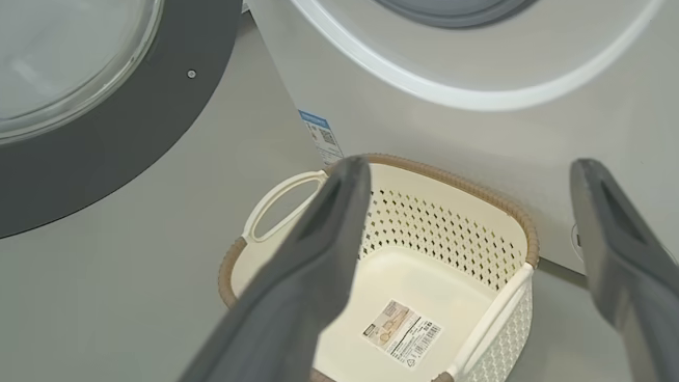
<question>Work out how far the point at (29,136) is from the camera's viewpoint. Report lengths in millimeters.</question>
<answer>490 millimeters, roughly.</answer>
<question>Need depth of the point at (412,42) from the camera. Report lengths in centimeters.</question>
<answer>Estimated at 49.6 centimeters.</answer>
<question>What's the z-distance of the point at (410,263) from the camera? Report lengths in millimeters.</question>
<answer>Estimated at 641 millimeters.</answer>
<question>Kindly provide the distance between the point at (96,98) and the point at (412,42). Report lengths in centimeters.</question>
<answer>Looks like 29.1 centimeters.</answer>
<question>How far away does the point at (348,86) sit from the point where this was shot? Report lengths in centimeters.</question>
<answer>Depth: 59.5 centimeters.</answer>
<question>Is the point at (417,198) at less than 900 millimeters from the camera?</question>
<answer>yes</answer>
